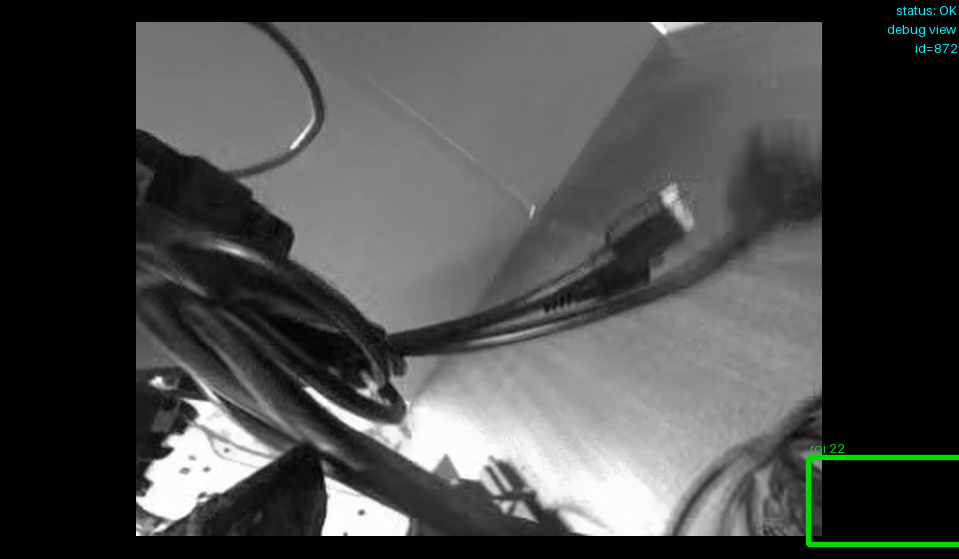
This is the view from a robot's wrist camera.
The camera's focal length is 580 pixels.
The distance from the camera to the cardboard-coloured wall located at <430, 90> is 94 cm.
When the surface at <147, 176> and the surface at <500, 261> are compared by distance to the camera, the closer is the surface at <147, 176>.
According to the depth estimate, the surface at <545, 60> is 98 cm from the camera.
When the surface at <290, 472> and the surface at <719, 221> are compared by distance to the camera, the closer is the surface at <290, 472>.
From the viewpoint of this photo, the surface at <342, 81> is 90 cm away.
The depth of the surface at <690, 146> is 75 cm.
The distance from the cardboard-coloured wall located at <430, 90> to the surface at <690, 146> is 42 cm.
